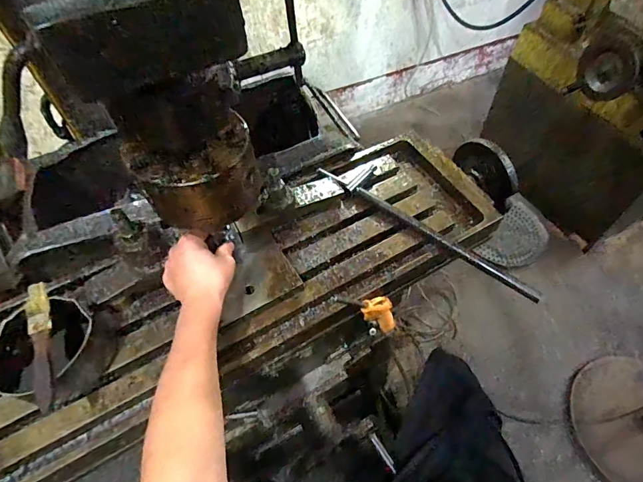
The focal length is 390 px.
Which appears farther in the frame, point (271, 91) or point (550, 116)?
point (550, 116)

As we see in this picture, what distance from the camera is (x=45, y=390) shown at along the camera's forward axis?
1.389 ft

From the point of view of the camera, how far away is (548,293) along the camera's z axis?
1.559 metres

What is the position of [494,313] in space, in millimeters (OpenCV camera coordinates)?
(660, 276, 1416)

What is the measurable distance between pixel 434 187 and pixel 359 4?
1.365 meters

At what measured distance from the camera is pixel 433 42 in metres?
2.001

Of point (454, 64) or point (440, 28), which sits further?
point (454, 64)

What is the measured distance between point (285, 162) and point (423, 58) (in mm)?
1716

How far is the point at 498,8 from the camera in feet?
6.802

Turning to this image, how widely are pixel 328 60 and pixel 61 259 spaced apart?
154.1 centimetres

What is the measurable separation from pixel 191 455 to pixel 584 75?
4.345ft

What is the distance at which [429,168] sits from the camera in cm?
69.6

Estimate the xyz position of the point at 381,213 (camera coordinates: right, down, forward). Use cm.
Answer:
(9.6, -4.3, 61.9)

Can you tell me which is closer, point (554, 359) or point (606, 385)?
point (606, 385)

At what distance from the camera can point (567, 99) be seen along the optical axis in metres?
1.467

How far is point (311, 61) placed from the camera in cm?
181.5

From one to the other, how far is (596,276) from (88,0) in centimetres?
185.3

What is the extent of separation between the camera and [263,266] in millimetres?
543

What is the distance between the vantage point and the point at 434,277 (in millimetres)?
1457

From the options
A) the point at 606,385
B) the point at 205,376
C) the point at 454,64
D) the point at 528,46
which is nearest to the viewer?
the point at 205,376

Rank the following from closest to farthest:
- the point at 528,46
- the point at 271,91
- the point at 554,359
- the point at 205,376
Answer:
the point at 205,376, the point at 271,91, the point at 554,359, the point at 528,46

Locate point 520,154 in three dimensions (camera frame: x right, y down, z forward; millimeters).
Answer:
(971, -418, 1843)

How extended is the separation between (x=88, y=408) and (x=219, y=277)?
207mm
